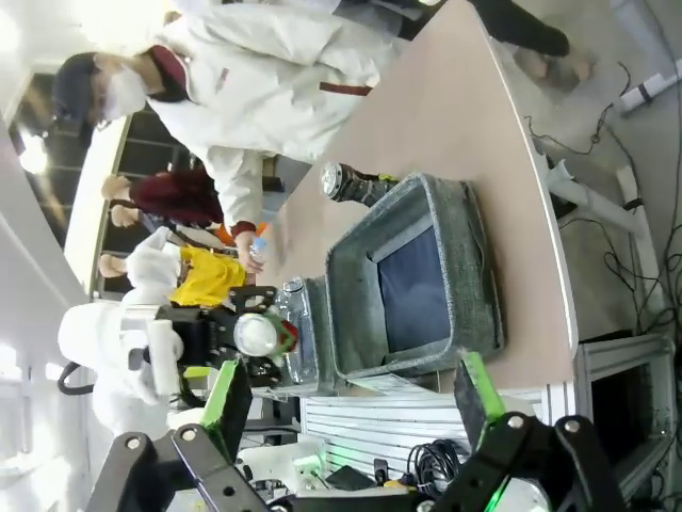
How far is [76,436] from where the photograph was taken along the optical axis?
362.5 cm

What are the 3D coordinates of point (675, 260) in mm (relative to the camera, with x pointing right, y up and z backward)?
(983, 9, -844)

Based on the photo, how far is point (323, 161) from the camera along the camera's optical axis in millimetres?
947

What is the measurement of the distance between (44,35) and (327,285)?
18.724 ft

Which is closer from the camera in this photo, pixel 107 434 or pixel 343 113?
pixel 343 113

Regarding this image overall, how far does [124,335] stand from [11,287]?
9.913ft

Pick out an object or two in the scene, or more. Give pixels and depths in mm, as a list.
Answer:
- dark can (346, 185): 578 mm

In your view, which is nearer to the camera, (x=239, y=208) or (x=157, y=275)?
(x=239, y=208)

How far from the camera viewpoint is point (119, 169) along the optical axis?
5.01m

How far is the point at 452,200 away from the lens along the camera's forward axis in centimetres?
43.9

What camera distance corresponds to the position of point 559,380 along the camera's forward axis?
338 mm

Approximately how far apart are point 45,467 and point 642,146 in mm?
4623

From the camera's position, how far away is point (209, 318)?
0.45 metres

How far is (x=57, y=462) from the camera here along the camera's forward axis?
2.81 metres

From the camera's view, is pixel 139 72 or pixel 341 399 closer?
pixel 139 72

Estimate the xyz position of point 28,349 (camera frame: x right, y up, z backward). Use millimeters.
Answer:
(-2799, -762, -2591)

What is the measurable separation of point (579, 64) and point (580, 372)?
4.146 feet

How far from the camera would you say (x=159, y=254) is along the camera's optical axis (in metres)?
2.70
